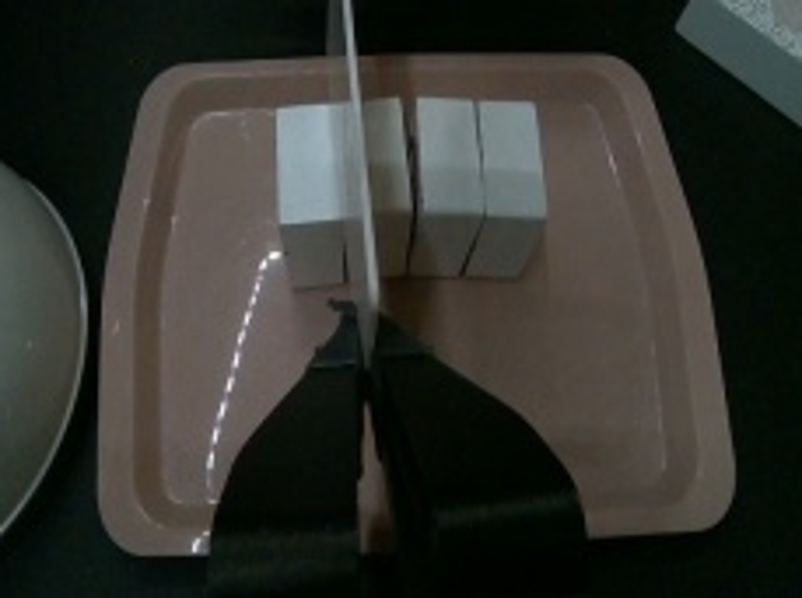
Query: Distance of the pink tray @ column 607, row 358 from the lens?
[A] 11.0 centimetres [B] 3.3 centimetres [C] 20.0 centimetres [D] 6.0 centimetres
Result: C
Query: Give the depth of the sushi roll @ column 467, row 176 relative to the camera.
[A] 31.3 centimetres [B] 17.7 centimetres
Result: B
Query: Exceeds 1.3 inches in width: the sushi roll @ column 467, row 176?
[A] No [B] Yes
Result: A
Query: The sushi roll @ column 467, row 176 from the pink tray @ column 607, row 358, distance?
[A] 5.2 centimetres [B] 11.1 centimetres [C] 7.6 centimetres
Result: C
